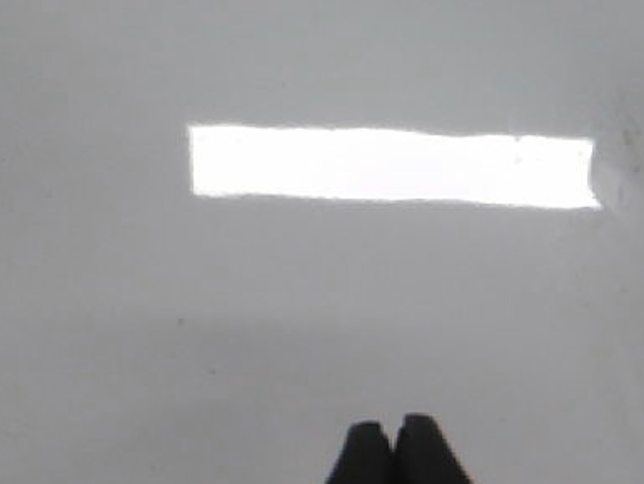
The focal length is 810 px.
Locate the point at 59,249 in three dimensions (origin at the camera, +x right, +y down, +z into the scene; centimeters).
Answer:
(-5.5, 0.2, 17.9)

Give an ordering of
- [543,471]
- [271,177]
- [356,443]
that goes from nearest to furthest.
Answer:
[356,443] → [543,471] → [271,177]

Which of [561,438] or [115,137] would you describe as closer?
[561,438]

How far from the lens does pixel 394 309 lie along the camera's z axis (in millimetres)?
173

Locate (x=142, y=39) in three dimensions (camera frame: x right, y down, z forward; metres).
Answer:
(-0.041, -0.047, 0.197)

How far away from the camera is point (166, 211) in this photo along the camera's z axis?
0.597 feet

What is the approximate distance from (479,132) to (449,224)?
0.024 metres

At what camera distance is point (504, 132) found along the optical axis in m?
0.187

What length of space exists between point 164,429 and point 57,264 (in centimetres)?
4.2

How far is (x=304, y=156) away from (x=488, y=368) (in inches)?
2.46

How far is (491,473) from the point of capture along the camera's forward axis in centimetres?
16.1

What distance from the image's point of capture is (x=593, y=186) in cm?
18.2

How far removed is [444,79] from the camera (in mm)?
192

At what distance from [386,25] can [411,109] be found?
0.91 inches

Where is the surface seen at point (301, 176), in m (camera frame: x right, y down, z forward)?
(-0.005, -0.015, 0.184)

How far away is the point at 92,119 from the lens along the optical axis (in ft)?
0.623

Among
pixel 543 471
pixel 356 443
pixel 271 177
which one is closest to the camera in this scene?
pixel 356 443

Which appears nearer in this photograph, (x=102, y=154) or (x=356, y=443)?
(x=356, y=443)

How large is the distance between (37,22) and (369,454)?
144mm

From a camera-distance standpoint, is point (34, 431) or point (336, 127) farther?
point (336, 127)

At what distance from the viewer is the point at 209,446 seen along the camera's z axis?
0.165 m

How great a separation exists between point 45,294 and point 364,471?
0.102 meters

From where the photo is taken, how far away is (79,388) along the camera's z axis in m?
0.169
